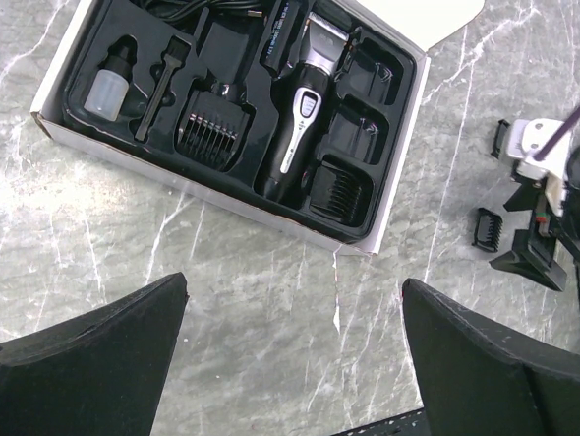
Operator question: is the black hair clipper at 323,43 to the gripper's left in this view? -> No
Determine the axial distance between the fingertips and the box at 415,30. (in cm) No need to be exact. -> 30
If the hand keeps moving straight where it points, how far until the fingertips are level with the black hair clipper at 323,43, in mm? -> 273
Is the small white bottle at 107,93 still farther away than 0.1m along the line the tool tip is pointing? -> Yes
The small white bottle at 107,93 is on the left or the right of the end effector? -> left
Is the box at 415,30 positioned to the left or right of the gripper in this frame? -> right
